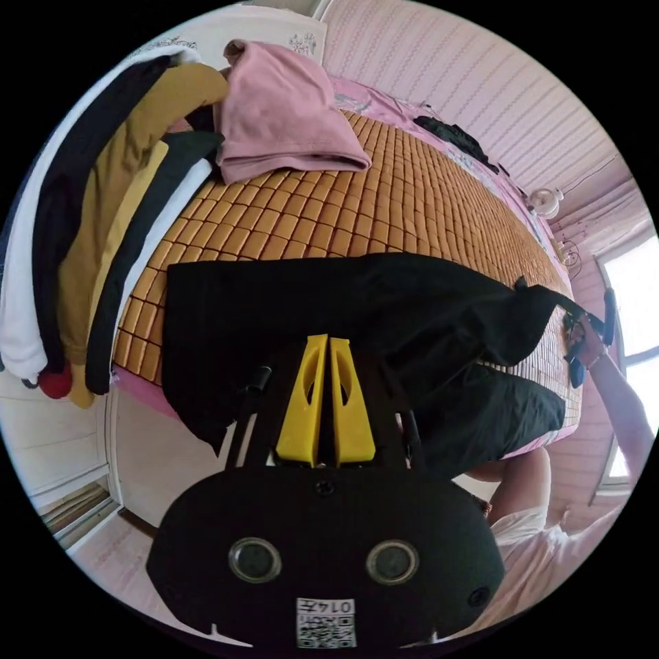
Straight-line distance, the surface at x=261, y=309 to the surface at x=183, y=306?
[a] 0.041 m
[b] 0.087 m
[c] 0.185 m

b

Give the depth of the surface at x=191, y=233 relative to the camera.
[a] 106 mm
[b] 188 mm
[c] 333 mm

b

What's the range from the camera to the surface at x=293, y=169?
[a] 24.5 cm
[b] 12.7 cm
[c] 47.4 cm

a

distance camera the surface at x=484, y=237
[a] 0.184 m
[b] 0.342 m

b

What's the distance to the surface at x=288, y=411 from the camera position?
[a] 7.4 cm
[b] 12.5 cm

a

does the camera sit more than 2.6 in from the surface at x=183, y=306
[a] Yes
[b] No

a

